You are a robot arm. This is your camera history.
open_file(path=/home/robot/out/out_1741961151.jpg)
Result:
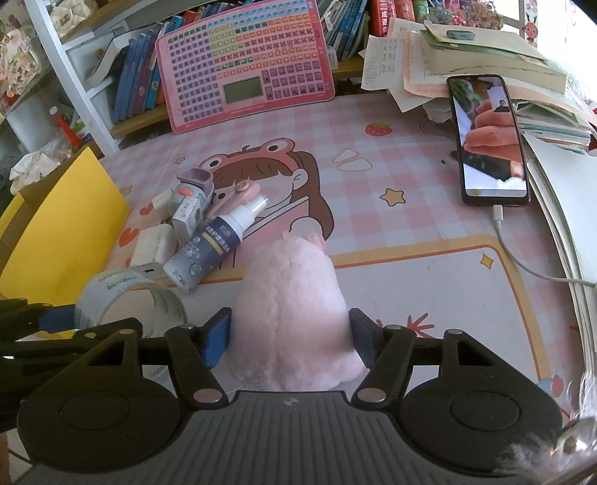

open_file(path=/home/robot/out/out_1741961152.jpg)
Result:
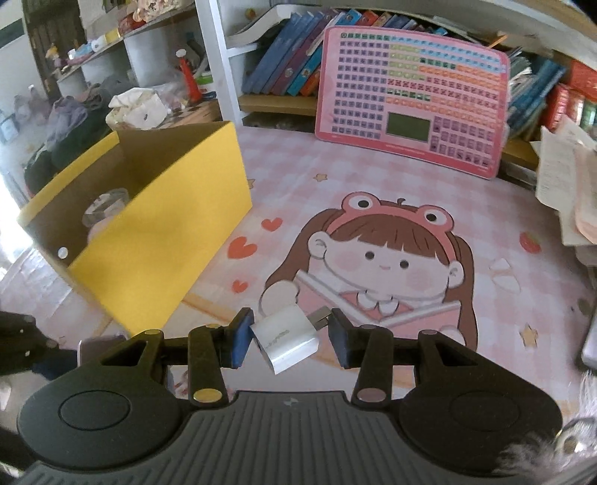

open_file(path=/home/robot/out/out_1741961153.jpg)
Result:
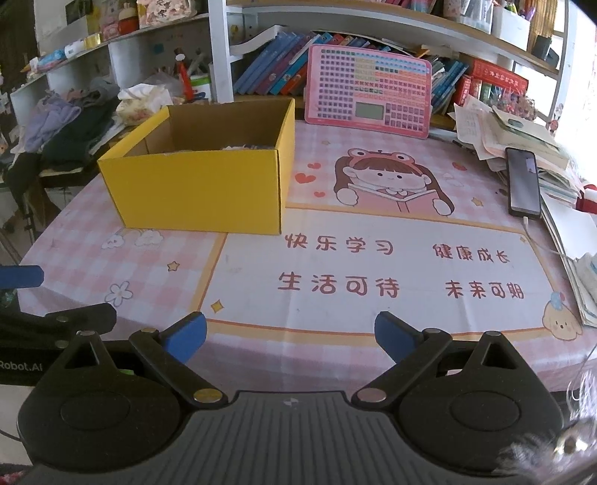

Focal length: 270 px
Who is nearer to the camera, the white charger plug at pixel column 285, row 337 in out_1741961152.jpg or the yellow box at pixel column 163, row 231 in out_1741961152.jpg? white charger plug
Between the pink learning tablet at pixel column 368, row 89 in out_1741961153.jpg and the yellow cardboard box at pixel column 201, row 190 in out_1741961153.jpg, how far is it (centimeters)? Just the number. 51.4
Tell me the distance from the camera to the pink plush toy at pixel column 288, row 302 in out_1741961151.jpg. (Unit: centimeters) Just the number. 12.2
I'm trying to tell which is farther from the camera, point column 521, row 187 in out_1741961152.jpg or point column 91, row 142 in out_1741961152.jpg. point column 91, row 142 in out_1741961152.jpg
